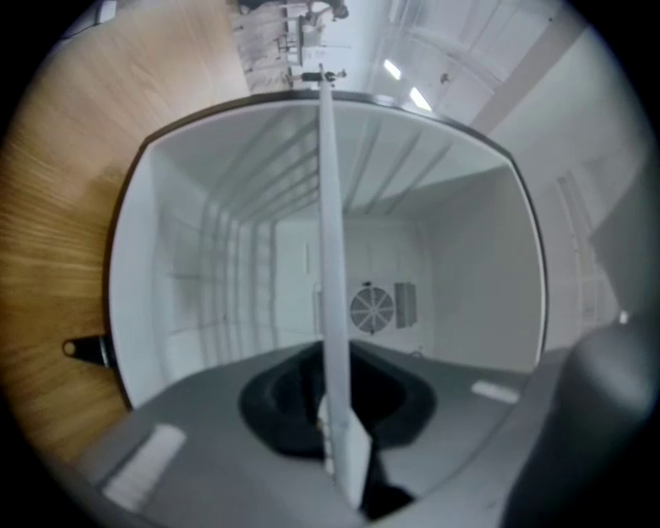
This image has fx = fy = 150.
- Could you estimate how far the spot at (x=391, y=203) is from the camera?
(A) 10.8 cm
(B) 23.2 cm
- (B) 23.2 cm
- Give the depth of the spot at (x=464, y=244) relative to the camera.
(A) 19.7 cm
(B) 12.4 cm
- (A) 19.7 cm
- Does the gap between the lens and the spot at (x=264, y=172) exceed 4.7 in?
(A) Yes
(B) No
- (A) Yes
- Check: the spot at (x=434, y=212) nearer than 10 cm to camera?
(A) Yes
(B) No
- (B) No
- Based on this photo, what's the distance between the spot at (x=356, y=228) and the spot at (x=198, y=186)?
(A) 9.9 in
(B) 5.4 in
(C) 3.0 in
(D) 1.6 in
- (A) 9.9 in
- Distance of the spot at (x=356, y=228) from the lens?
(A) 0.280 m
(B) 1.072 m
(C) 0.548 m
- (A) 0.280 m
